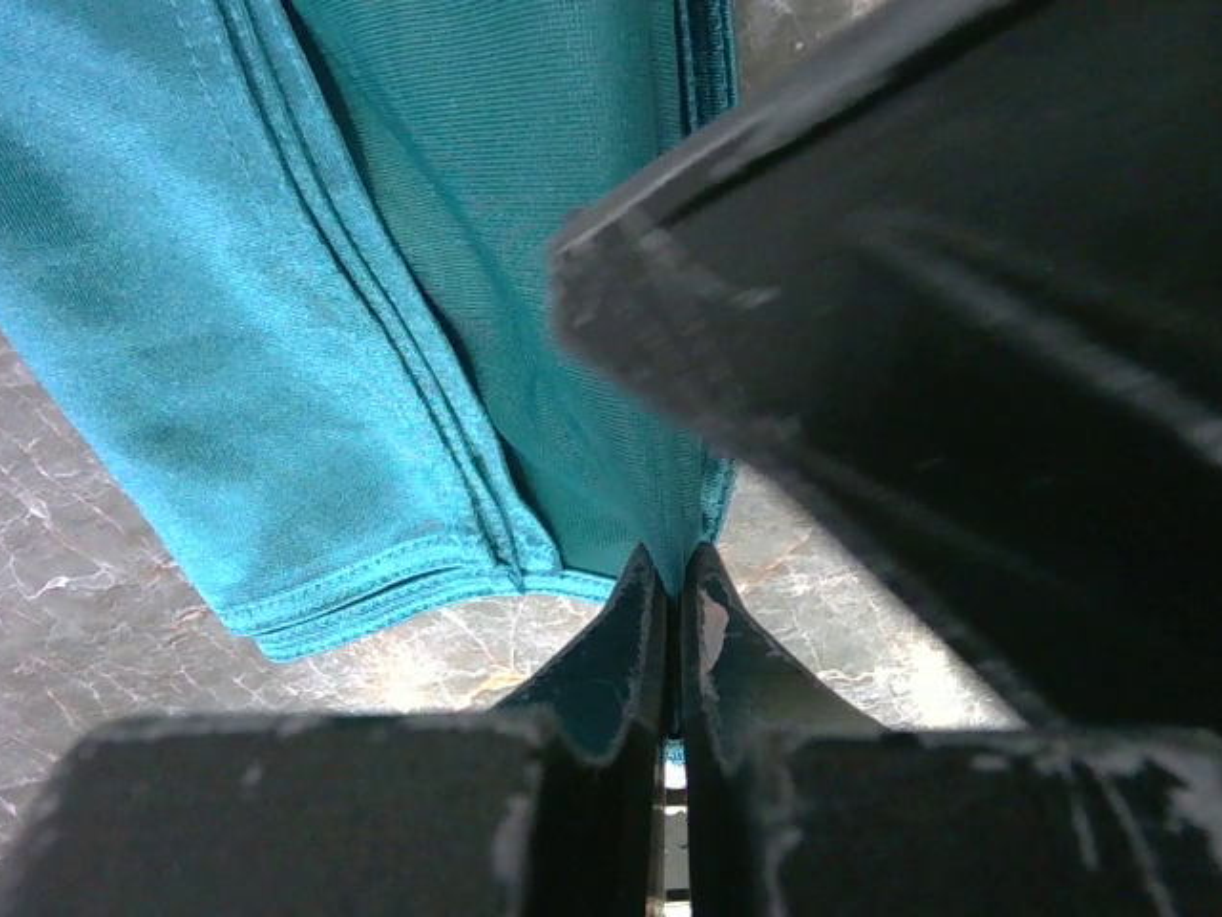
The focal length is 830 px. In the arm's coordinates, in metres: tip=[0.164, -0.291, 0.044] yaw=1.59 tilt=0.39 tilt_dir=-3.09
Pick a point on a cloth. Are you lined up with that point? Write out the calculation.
Cloth: pixel (109, 151)
Spot straight below the gripper: (678, 484)
Error right in the picture ≈ -0.098 m
Error up in the picture ≈ 0.068 m
Picture right, in the arm's axes = (cos(yaw), sin(yaw)) = (cos(1.59), sin(1.59)) = (-0.019, 1.000)
Picture up, in the arm's axes = (-sin(yaw), cos(yaw)) = (-1.000, -0.019)
Move = error right * picture right + error up * picture up = -0.098 * (-0.019, 1.000) + 0.068 * (-1.000, -0.019) = (-0.066, -0.099) m
New position = tip + move = (0.164, -0.291) + (-0.066, -0.099) = (0.098, -0.390) m
Length of the move = sqrt((-0.066)^2 + (-0.099)^2) = 0.119 m
Lined up (within 0.02 m)? 0.119 >= 0.02, so no
